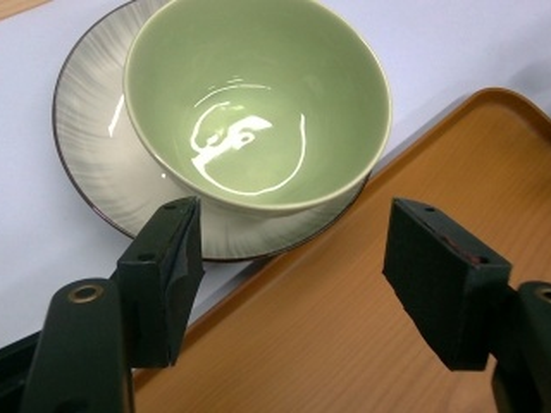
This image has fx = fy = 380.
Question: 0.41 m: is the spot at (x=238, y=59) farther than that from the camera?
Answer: no

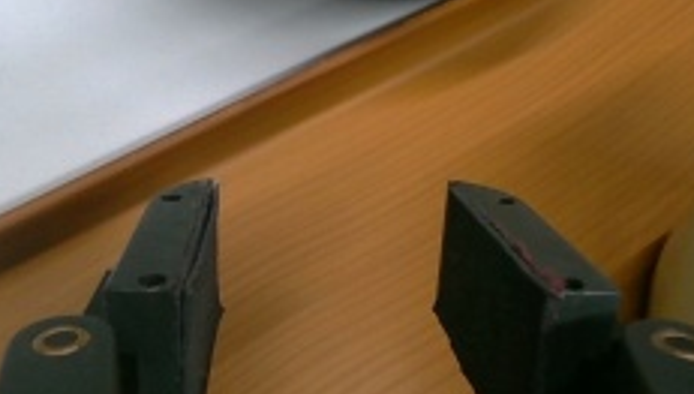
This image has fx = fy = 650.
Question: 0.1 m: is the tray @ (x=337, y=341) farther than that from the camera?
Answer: yes

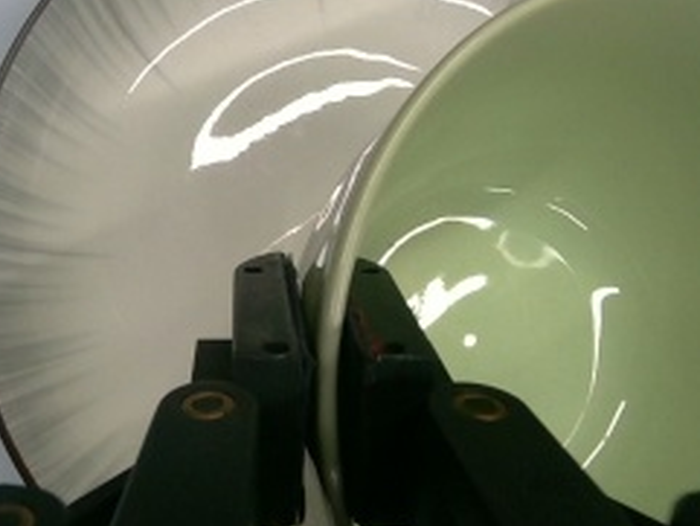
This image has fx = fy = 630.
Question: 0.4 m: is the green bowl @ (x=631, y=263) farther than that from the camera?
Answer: no

